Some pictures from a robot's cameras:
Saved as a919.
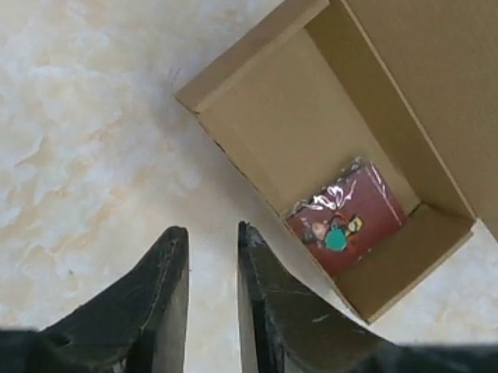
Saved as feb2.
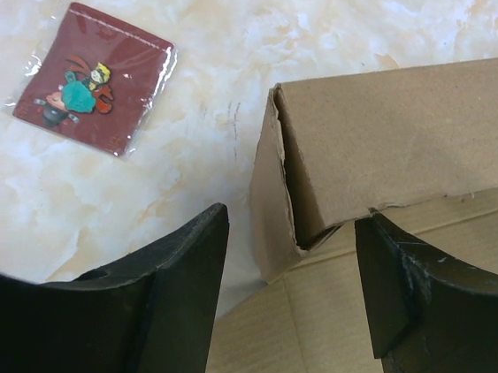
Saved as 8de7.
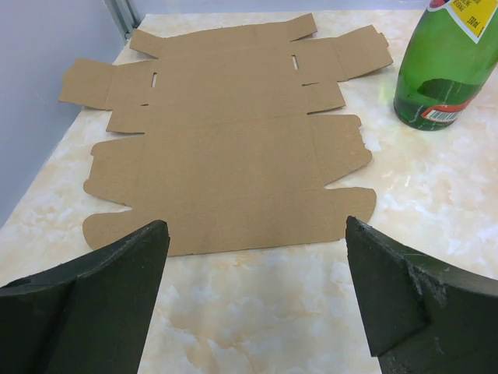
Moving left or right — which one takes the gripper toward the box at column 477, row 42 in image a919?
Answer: right
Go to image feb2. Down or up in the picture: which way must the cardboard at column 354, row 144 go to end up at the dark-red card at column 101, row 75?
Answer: up
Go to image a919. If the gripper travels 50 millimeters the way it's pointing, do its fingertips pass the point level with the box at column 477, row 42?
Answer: no
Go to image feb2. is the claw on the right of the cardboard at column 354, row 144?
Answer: no
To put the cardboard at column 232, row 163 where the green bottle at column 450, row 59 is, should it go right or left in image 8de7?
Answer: right
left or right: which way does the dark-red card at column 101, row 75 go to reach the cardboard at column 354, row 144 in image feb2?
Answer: right
